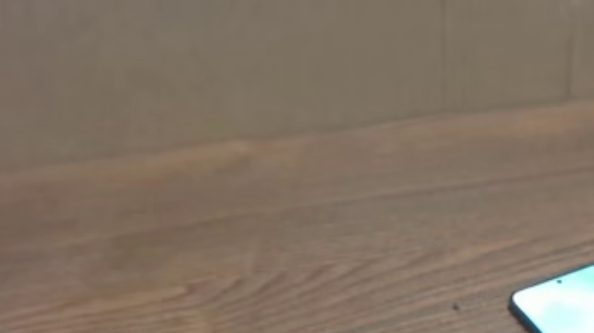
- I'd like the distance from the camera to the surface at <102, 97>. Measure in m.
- 0.612 m
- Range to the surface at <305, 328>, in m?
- 0.347 m
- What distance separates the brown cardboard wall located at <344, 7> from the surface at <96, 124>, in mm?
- 290 mm
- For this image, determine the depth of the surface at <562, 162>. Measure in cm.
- 48.1 cm
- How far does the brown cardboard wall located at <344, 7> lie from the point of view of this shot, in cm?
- 57.2 cm
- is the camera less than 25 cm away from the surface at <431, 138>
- nope
